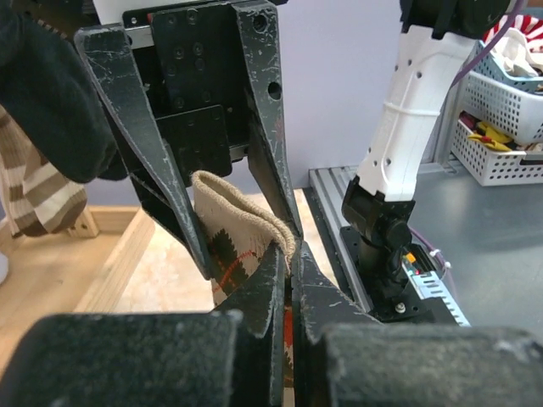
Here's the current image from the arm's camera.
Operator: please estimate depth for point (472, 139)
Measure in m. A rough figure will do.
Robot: about 0.72 m
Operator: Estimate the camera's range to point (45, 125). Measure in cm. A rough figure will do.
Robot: about 33 cm
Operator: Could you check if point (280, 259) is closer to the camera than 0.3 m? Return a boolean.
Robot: true
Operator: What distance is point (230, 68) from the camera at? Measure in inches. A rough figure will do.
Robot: about 8 in
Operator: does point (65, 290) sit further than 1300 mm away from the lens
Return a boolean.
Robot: false
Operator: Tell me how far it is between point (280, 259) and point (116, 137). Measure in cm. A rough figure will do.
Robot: about 12 cm
